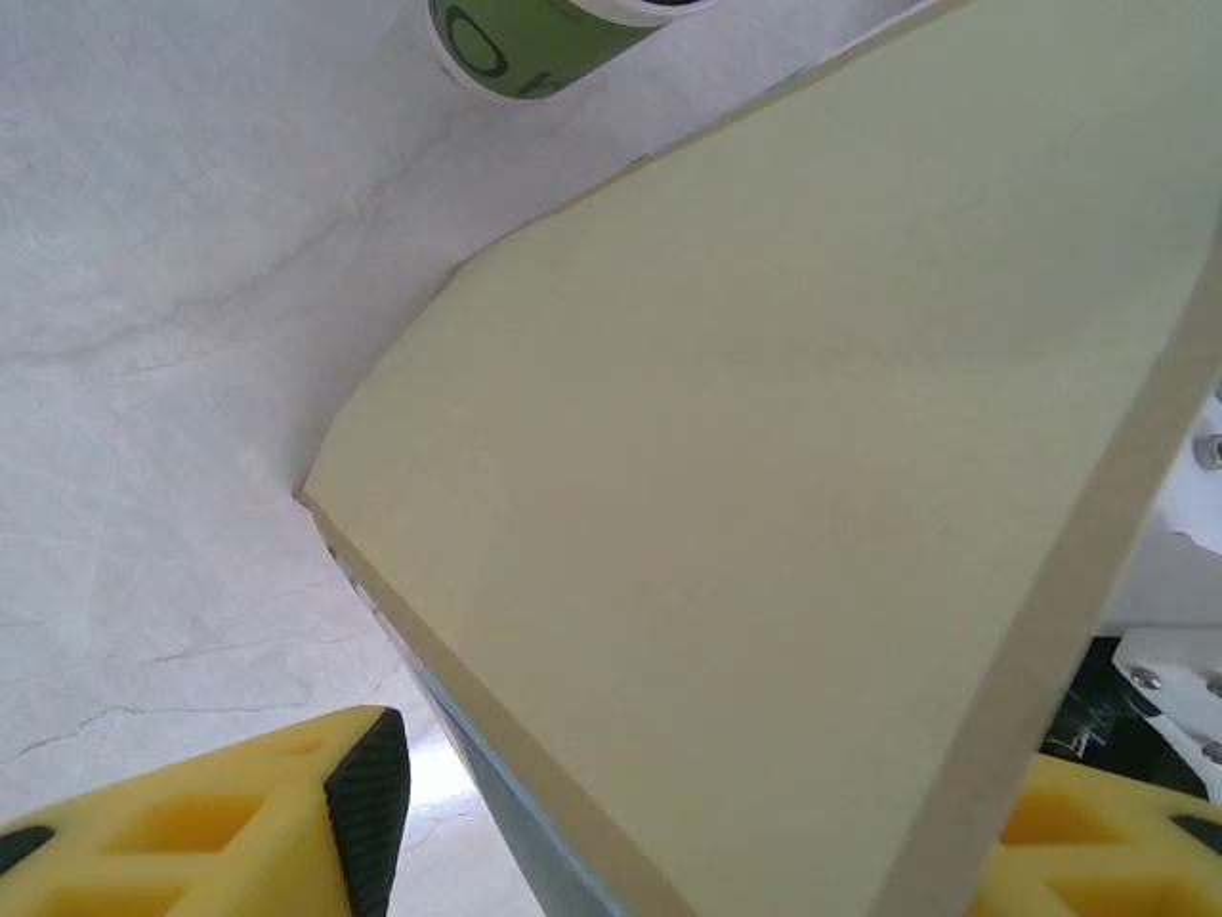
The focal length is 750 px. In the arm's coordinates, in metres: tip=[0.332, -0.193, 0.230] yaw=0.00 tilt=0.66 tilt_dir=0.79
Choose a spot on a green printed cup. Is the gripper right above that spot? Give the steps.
Green printed cup: pixel (510, 48)
Going straight down, the gripper lands at: (331, 553)
Error right in the picture ≈ 0.049 m
Error up in the picture ≈ 0.173 m
Picture right, in the arm's axes = (cos(yaw), sin(yaw)) = (cos(0.00), sin(0.00)) = (1.000, 0.000)
Picture up, in the arm's axes = (-sin(yaw), cos(yaw)) = (0.000, 1.000)
Move = error right × picture right + error up × picture up = 0.049 × (1.000, 0.000) + 0.173 × (0.000, 1.000) = (0.049, 0.173) m
New position = tip + move = (0.332, -0.193) + (0.049, 0.173) = (0.381, -0.020) m
Distance to move = √(0.049² + 0.173²) = 0.180 m
Lined up (within 0.02 m)? 0.180 ≥ 0.02, so no
